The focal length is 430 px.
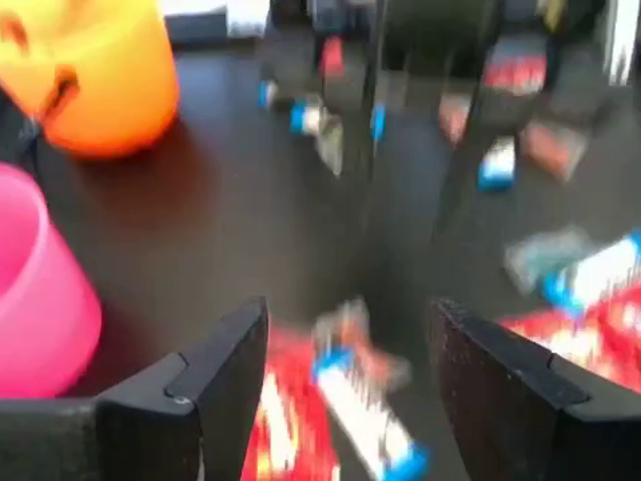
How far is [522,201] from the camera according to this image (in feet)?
1.311

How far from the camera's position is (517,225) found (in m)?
0.384

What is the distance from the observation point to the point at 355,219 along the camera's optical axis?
390 millimetres

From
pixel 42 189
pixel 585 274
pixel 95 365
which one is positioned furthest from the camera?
pixel 42 189

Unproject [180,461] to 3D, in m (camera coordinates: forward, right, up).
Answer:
(0.052, -0.017, -0.027)

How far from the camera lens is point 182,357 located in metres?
0.071

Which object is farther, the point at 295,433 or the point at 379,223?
the point at 379,223

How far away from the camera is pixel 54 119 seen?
0.372m

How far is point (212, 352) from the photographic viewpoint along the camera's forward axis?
7.3cm

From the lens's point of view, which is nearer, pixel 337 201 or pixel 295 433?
pixel 295 433

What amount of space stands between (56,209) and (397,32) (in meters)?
0.359

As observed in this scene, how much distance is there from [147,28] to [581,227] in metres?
0.409

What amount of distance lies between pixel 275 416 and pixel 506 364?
0.239 m

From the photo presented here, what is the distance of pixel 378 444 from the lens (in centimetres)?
27.7

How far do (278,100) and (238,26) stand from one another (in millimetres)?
145

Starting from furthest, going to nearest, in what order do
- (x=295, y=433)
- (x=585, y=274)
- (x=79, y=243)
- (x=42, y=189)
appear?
1. (x=42, y=189)
2. (x=79, y=243)
3. (x=585, y=274)
4. (x=295, y=433)

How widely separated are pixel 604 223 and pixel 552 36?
0.292m

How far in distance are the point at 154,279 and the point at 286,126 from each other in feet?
0.707

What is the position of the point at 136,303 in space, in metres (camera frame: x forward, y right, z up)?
(0.343, -0.150, -0.052)

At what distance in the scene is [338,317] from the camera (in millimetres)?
334

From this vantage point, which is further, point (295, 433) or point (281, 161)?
point (281, 161)

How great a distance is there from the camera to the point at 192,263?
1.197 feet

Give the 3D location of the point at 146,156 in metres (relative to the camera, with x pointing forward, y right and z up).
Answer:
(0.442, -0.183, 0.087)
